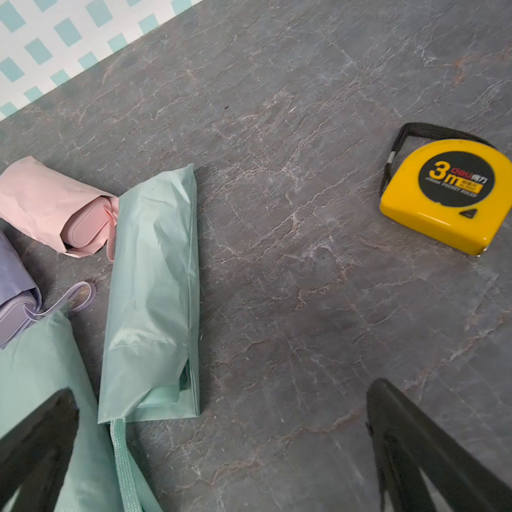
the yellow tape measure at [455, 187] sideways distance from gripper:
13 cm to the right
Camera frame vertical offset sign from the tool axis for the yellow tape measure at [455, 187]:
Up
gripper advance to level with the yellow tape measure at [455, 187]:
10 cm
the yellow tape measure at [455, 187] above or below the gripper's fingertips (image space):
Above
